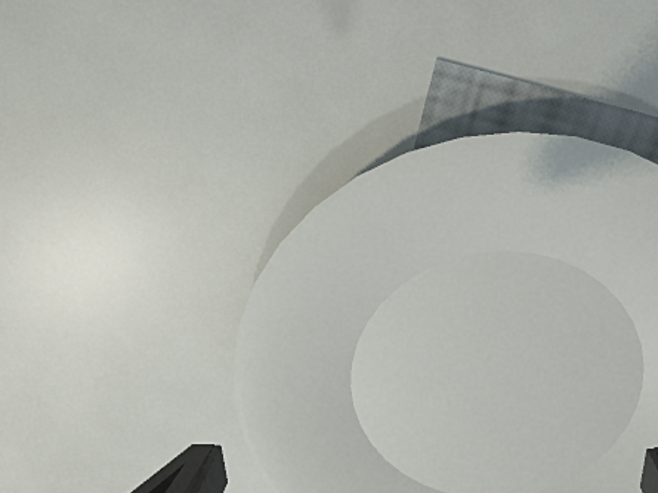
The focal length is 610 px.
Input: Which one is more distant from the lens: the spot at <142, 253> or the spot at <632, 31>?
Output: the spot at <142, 253>
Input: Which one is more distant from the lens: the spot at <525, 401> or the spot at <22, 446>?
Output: the spot at <22, 446>
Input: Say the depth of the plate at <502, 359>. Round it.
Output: 22 cm
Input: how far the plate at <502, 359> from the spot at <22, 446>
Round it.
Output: 21 cm
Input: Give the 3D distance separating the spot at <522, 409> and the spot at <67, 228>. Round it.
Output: 18 cm
